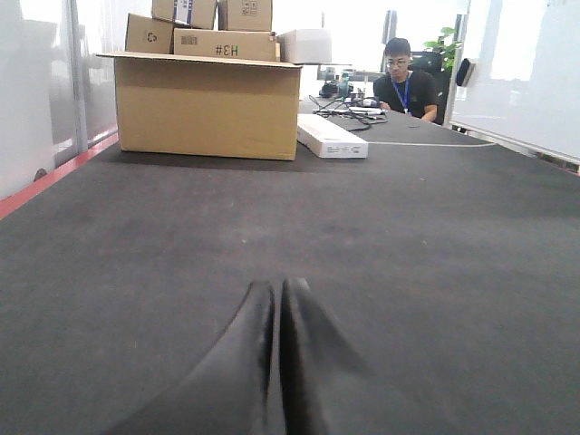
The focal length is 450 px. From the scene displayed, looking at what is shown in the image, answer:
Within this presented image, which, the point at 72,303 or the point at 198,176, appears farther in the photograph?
the point at 198,176

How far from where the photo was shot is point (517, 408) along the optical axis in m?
0.360

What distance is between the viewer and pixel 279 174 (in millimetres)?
1034

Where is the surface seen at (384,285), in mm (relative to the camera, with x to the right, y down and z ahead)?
(125, 107, 544)

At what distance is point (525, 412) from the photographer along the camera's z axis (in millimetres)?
355

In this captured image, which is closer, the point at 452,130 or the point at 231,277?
the point at 231,277

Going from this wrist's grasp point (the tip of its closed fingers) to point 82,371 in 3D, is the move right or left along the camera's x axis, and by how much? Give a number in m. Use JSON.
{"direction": "left", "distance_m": 0.163}

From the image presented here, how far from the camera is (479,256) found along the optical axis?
646 mm

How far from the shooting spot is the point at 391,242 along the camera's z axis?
2.227 feet

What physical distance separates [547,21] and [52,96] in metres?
1.426

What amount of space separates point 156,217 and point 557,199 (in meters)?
0.824

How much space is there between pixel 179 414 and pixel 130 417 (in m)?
0.313

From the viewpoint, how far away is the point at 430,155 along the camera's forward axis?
53.68 inches

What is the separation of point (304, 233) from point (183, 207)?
0.228m

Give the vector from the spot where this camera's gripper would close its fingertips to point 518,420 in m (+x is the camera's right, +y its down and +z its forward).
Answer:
(0.182, 0.141, 0.227)

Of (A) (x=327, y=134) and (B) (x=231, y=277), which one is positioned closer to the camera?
(B) (x=231, y=277)

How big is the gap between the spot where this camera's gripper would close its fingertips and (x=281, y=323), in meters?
0.013

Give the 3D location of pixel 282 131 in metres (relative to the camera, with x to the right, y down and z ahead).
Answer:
(0.004, -0.169, 1.149)

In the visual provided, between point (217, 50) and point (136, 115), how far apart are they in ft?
0.856

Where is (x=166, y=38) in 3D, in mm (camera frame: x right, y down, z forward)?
(-291, -405, 1147)

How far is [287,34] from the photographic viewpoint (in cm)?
104.1

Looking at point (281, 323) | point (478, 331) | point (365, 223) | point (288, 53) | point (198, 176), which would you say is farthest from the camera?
point (288, 53)

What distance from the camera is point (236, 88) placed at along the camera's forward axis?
1106 millimetres

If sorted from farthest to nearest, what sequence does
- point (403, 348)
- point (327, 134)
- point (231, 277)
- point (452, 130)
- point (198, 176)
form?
1. point (452, 130)
2. point (327, 134)
3. point (198, 176)
4. point (231, 277)
5. point (403, 348)

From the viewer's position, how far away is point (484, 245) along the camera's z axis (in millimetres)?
687

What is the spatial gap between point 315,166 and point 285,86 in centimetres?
21.1

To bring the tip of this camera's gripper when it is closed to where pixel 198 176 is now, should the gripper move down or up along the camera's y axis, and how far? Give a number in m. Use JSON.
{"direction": "up", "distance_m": 0.077}
